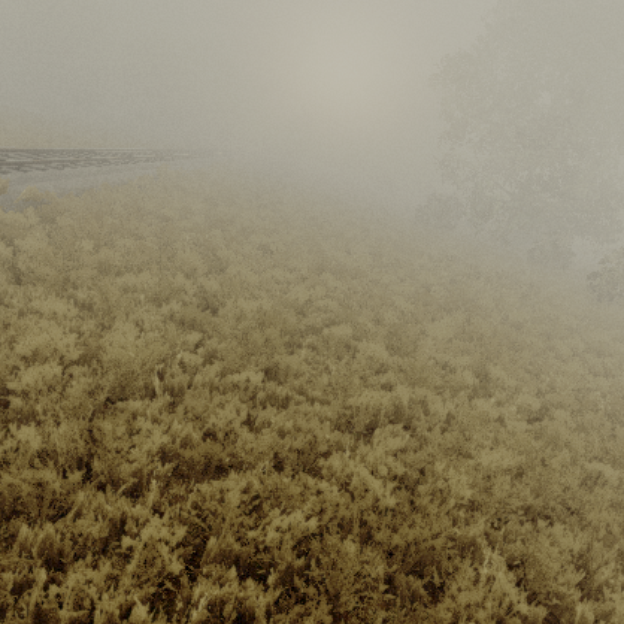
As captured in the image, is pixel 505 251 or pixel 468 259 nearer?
pixel 468 259

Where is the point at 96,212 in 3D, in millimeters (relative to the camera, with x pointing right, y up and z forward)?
(-5617, 2586, 13128)

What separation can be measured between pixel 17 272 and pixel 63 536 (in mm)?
6982

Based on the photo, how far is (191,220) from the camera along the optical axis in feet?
55.6

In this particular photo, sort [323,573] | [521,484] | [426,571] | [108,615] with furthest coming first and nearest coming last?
1. [521,484]
2. [426,571]
3. [323,573]
4. [108,615]

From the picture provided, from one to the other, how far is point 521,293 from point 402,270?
4.61 metres

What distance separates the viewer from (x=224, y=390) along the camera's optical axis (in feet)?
21.8

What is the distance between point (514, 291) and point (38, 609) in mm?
18561

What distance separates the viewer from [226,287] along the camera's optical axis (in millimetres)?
9763

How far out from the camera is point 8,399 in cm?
544

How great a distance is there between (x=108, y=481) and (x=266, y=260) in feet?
32.5

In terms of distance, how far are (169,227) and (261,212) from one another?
818 centimetres

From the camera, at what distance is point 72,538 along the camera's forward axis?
3983 mm

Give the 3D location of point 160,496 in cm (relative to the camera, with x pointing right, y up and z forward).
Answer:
(-150, -186, 486)

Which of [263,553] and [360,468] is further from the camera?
[360,468]

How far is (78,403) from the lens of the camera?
5362mm

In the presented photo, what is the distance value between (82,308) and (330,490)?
592 centimetres

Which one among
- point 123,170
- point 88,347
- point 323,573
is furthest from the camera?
point 123,170

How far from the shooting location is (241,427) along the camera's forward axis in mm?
5751

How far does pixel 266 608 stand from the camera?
370cm

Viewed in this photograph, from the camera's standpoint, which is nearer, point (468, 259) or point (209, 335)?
point (209, 335)
